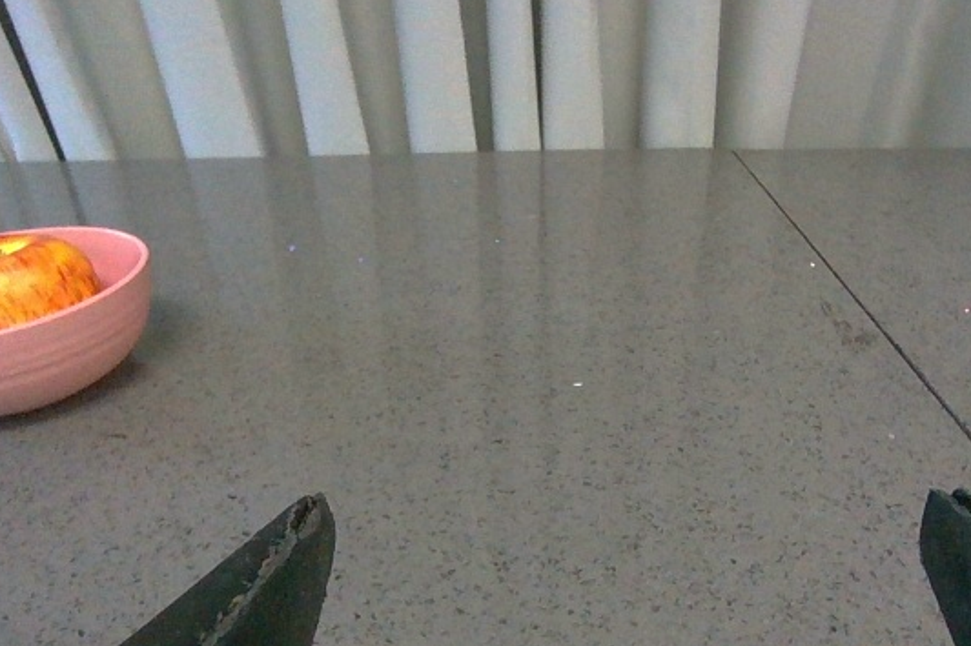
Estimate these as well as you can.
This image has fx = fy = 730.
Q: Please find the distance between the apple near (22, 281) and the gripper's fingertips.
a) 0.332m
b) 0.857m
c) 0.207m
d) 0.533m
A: a
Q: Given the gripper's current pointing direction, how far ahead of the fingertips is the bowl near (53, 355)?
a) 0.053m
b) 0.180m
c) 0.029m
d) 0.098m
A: b
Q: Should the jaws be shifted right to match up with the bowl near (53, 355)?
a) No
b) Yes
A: a
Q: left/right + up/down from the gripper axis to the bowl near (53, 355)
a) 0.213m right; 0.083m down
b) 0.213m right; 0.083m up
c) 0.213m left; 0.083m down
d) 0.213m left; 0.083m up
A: c
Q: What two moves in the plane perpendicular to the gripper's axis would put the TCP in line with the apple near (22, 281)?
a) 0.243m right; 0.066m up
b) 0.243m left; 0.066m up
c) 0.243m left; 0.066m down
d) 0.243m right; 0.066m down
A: c
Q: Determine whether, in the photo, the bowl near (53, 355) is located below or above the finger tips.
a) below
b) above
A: b
